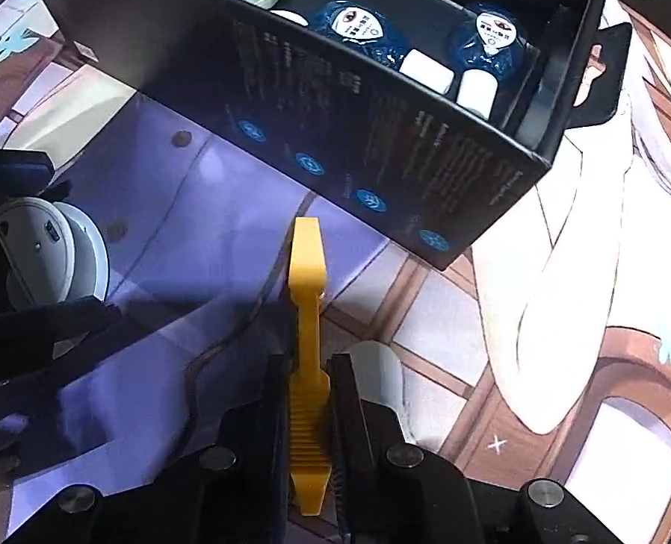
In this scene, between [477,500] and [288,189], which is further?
[288,189]

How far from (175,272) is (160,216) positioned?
2.1cm

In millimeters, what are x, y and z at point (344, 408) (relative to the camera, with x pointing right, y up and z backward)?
(2, -30, -97)

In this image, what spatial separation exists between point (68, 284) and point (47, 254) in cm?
1.3

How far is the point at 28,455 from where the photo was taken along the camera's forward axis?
122 millimetres

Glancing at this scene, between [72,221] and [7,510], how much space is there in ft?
0.354

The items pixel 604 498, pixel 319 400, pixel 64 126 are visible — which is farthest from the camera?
pixel 64 126

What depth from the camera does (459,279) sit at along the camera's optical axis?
146 mm

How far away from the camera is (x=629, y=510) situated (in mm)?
129

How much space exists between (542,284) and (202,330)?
0.374ft

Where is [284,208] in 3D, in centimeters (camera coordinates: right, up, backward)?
(-1.7, 2.1, -14.9)

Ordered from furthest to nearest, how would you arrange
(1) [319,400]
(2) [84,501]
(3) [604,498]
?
(3) [604,498] > (1) [319,400] > (2) [84,501]

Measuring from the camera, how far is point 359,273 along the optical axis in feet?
0.476

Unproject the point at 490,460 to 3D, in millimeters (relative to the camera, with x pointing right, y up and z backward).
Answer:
(50, -61, -133)

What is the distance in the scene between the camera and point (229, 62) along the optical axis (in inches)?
4.12

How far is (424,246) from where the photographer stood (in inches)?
5.40

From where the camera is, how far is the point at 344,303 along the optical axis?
0.142 m

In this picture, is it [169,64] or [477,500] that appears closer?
[477,500]

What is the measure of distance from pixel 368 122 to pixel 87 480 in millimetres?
136

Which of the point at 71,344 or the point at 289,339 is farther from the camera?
the point at 289,339

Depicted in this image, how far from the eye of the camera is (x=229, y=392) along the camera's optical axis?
133 mm

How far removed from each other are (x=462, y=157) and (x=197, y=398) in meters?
0.101

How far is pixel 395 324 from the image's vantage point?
0.464ft
